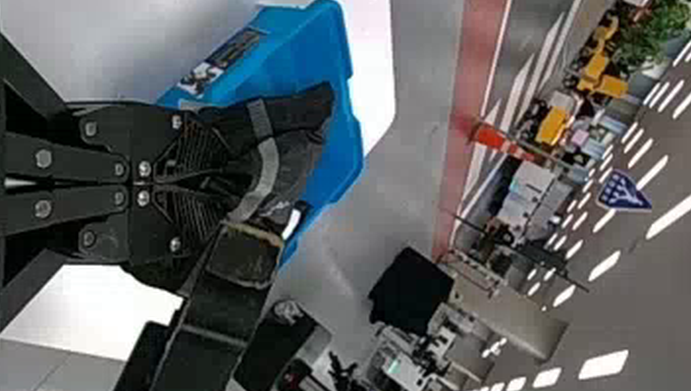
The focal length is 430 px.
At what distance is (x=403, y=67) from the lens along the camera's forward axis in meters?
2.648

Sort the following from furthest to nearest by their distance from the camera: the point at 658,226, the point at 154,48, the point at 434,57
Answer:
the point at 658,226
the point at 434,57
the point at 154,48

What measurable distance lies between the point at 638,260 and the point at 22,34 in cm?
689.5

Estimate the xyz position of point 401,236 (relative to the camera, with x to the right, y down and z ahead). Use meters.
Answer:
(0.644, 0.471, 4.874)

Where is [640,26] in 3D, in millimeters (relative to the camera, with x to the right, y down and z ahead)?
(6434, -3683, 8823)

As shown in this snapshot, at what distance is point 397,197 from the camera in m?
4.051

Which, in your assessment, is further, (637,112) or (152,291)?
(637,112)

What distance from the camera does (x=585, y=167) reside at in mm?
9886

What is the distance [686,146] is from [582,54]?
10.768ft

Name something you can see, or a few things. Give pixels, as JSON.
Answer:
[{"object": "black packet", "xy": [283, 130]}]

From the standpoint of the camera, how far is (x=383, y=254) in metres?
4.676

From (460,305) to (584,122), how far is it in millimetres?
5543

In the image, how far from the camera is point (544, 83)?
7378mm

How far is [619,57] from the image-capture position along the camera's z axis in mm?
9152

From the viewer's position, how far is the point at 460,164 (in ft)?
17.616

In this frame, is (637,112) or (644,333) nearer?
(644,333)

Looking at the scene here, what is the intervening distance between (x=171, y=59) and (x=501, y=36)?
164.56 inches

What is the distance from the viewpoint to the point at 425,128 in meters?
3.654
